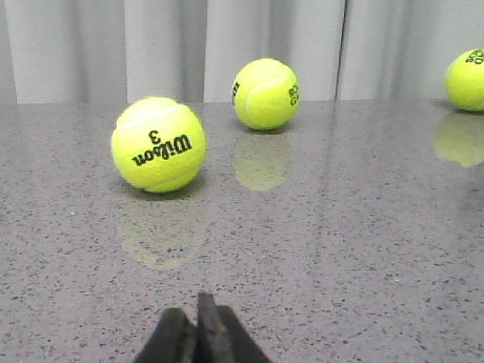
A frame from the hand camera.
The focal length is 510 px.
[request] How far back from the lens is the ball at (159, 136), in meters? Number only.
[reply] 0.359
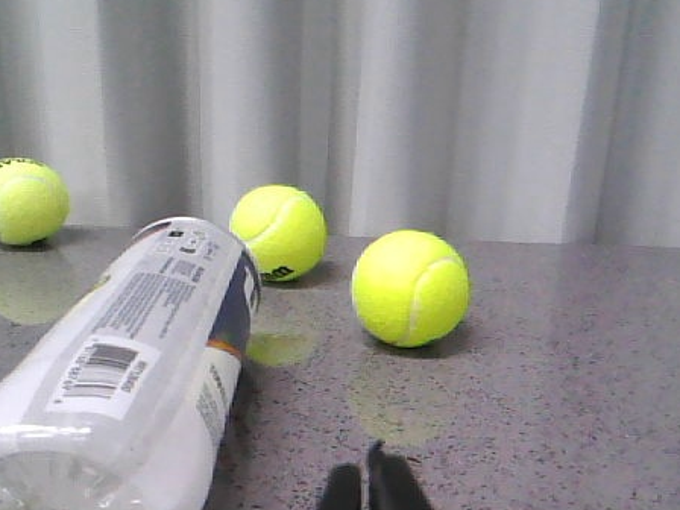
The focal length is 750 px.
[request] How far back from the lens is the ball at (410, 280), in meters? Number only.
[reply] 0.395
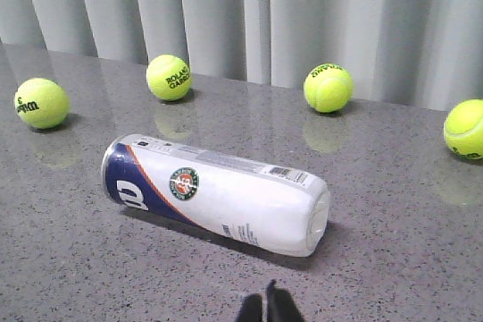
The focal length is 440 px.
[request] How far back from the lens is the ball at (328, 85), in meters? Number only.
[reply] 0.599
